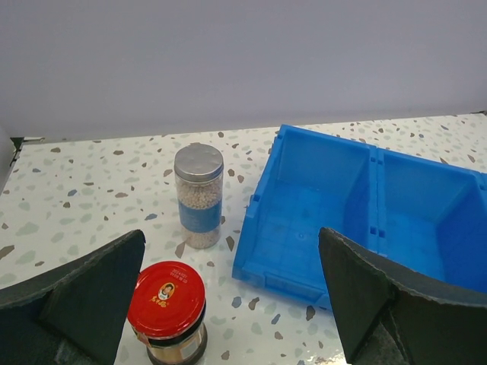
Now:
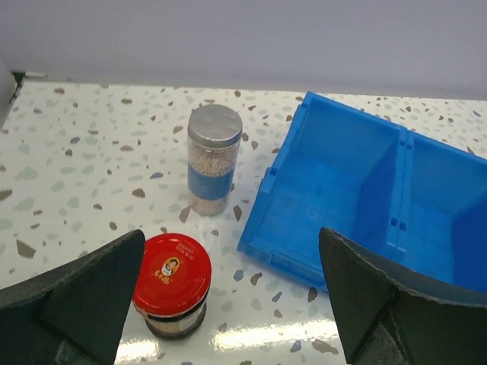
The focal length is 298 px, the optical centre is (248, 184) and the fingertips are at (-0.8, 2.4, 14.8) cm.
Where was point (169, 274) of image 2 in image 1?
[165, 299]
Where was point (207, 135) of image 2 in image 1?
[191, 171]
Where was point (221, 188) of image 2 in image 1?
[211, 220]
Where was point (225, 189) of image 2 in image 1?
[215, 221]
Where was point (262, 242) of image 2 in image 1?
[255, 266]
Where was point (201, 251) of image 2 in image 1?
[194, 274]
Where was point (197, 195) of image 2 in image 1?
[189, 229]
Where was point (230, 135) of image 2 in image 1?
[212, 169]
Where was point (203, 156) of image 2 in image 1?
[191, 191]
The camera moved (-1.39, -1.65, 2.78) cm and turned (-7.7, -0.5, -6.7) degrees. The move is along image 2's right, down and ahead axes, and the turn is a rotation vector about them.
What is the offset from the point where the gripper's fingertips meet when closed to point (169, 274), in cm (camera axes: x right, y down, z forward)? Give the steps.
Same point in image 1: (165, 299)
Lens distortion: small
Without the rotation = (165, 299) rotated by (7.7, 0.5, 6.7) degrees = (161, 245)
Shift in y = 245 - 274 = -29 px
Pixels from centre = 245 - 184 = 61 px
Depth = (focal length × move down - pixels from centre × move ahead) / shift = (298 × (-1.65) - 61 × 2.78) / (-29) = (-491.7 - 169.58) / (-29) = -661.28 / (-29) = 22.8 cm
Right of the camera = (x - centre x) × depth / focal length = (169 - 248) × 22.8 / 298 = -6.0 cm
Down from the camera = (y - centre y) × depth / focal length = (274 - 184) × 22.8 / 298 = 6.9 cm
Offset = (right, down, depth) - fingertips = (-6.0, 6.9, 22.8) - (-0.8, 2.4, 14.8) = (-5.2, 4.5, 8.0) cm
Would closing now pinch that exact spot? no
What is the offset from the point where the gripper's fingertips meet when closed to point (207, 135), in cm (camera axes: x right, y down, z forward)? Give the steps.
Same point in image 1: (191, 171)
Lens distortion: small
Without the rotation = (191, 171) rotated by (7.7, 0.5, 6.7) degrees = (197, 124)
Shift in y = 124 - 135 = -11 px
Pixels from centre = 124 - 184 = -60 px
Depth = (focal length × move down - pixels from centre × move ahead) / shift = (298 × (-1.65) - (-60) × 2.78) / (-11) = (-491.7 - (-166.8)) / (-11) = -324.9 / (-11) = 29.5 cm
Right of the camera = (x - centre x) × depth / focal length = (207 - 248) × 29.5 / 298 = -4.1 cm
Down from the camera = (y - centre y) × depth / focal length = (135 - 184) × 29.5 / 298 = -4.9 cm
Offset = (right, down, depth) - fingertips = (-4.1, -4.9, 29.5) - (-0.8, 2.4, 14.8) = (-3.3, -7.3, 14.7) cm
Would closing now pinch that exact spot? no
